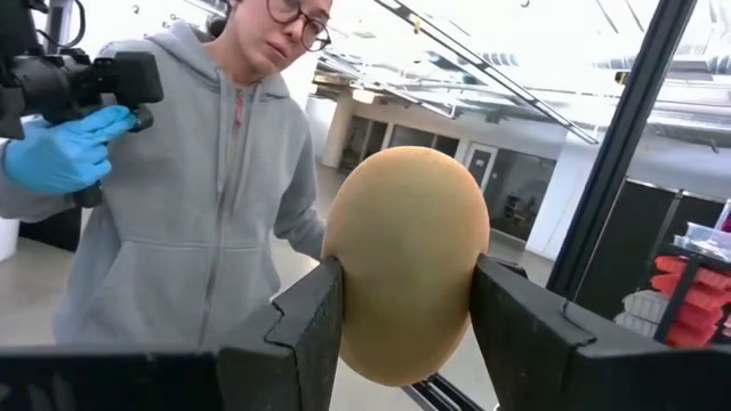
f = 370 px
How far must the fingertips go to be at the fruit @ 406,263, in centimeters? ~1.5 cm
